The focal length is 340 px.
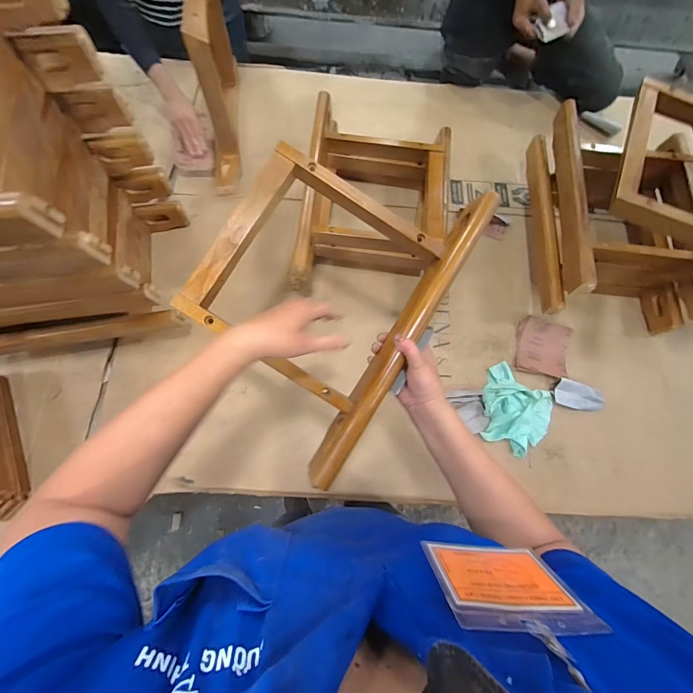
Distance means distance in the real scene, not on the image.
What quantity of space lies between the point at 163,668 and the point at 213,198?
3.150ft

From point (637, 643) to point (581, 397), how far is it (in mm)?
659

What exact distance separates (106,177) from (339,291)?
551 mm

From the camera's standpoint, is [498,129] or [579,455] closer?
[579,455]

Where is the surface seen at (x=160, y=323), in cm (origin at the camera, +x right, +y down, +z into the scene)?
(-41.6, -5.1, 75.1)

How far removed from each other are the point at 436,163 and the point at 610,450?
30.63 inches

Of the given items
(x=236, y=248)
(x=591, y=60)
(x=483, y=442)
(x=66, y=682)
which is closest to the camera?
(x=66, y=682)

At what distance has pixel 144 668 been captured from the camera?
0.183 meters

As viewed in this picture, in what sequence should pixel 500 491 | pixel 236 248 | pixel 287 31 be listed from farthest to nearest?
1. pixel 287 31
2. pixel 236 248
3. pixel 500 491

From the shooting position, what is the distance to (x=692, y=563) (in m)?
1.267

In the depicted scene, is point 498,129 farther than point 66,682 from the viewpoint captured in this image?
Yes

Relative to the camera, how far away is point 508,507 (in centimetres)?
40.5

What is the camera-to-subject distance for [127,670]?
18.0 centimetres

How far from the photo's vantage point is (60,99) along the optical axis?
0.562 m

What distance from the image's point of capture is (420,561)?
26.9 cm

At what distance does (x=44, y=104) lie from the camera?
1.734 feet

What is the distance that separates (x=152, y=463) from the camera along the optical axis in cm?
33.7

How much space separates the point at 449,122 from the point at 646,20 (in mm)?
1130

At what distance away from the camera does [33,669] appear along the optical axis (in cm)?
17.5

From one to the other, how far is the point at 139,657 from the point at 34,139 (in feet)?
2.219

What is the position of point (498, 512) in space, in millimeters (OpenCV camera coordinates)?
(183, 199, 407)

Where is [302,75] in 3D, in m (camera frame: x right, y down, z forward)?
(-0.135, -0.821, 1.006)

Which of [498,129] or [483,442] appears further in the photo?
[498,129]
